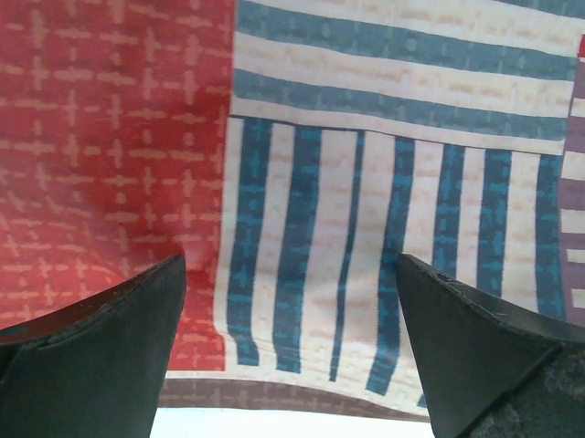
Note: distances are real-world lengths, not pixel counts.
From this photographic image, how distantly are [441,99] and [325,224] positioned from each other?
7.3cm

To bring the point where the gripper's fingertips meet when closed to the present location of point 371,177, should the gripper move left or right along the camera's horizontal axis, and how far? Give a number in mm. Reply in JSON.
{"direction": "right", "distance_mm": 35}

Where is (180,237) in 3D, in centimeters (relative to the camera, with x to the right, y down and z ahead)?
(-4.9, 0.8, 15.2)

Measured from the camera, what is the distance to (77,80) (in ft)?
0.425

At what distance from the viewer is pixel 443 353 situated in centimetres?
10.3

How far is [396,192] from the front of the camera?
6.19 inches

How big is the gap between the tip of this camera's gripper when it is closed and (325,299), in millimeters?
25

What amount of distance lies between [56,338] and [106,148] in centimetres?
8.9

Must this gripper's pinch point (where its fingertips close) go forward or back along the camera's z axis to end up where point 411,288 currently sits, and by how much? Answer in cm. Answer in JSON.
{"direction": "back", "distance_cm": 1.9}

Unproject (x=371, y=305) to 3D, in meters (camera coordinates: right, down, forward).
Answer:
(0.034, 0.039, 0.160)

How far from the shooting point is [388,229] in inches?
6.30

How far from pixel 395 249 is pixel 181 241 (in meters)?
0.094

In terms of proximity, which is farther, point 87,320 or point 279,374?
point 279,374

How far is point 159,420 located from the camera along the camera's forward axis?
0.178 meters

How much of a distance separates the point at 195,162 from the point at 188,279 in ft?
0.170

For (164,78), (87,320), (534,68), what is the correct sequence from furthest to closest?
1. (534,68)
2. (164,78)
3. (87,320)

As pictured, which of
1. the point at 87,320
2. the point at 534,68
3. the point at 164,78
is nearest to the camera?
the point at 87,320

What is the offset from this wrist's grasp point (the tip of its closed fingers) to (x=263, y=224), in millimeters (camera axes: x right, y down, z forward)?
(-11, -17, 4)

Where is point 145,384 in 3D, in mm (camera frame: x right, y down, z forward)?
(-46, 51, 109)

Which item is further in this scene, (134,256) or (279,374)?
(279,374)

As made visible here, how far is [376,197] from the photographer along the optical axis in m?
0.157

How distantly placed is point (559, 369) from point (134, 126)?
14.5cm

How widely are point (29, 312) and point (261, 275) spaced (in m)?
0.103

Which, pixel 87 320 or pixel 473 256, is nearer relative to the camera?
pixel 87 320

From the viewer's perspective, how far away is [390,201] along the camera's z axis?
0.158m

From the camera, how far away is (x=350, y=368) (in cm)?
16.7

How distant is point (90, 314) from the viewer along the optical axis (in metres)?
0.087
